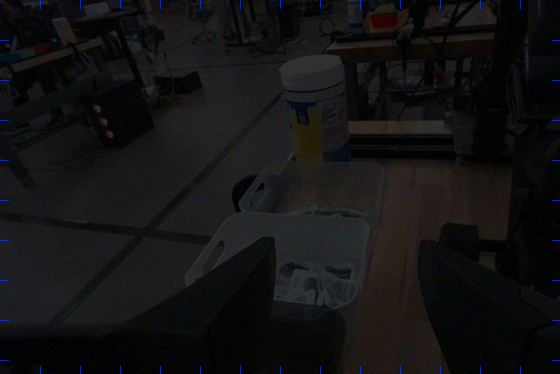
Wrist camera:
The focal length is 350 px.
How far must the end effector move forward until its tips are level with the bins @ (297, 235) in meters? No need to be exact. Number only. 0.33
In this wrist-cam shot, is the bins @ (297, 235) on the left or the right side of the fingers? left
